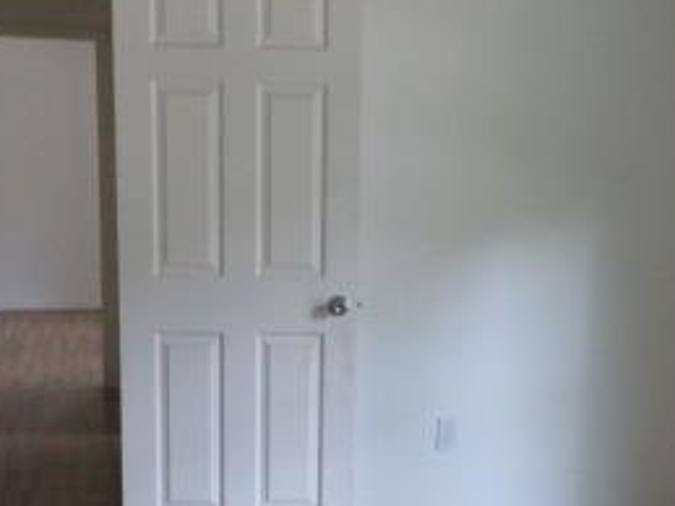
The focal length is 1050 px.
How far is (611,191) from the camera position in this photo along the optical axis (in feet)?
12.2

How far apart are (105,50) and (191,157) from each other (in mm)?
3061

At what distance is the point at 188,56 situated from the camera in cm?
329

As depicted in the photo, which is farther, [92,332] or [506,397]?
[92,332]

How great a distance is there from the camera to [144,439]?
3.38 meters

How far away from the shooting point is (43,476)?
14.9 feet

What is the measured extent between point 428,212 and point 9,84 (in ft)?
21.7

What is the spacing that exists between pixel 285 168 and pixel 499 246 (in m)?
0.81

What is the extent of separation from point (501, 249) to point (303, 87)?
0.89m

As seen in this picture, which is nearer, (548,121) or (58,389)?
(548,121)

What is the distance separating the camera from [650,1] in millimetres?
3696

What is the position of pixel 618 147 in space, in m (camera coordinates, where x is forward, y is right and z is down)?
(3.71, 1.00, -0.37)

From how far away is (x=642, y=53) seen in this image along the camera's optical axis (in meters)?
3.70

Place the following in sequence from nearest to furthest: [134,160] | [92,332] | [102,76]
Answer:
[134,160] → [102,76] → [92,332]

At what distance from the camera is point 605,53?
12.0 ft

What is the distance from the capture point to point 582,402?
12.3 feet

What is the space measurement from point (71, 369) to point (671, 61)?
4.58m

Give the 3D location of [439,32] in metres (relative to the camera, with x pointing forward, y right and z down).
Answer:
(3.53, 0.34, -0.72)

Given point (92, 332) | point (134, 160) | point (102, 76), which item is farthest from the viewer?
point (92, 332)

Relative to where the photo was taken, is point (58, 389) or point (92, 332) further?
point (92, 332)

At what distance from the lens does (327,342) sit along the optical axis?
3419 millimetres

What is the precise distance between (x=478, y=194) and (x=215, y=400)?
1132mm

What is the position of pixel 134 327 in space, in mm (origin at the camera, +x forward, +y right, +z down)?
(3332, -642, 240)
